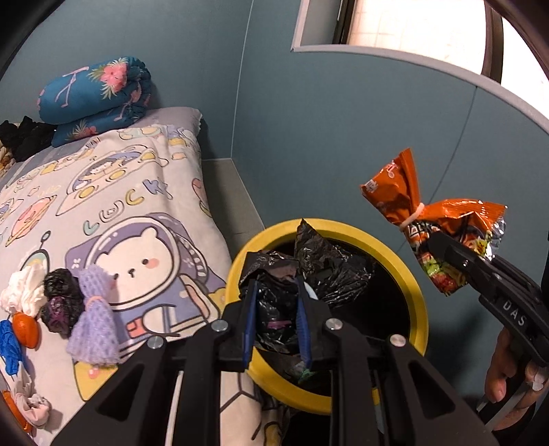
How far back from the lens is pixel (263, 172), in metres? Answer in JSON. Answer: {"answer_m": 1.029}
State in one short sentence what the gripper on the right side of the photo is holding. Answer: It is holding a shiny, crumpled orange wrapper.
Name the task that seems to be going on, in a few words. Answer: Putting trash in a bin
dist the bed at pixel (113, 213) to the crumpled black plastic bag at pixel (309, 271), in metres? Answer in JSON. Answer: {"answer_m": 0.349}
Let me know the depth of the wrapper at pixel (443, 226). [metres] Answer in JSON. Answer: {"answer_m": 0.126}
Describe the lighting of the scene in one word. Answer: Bright
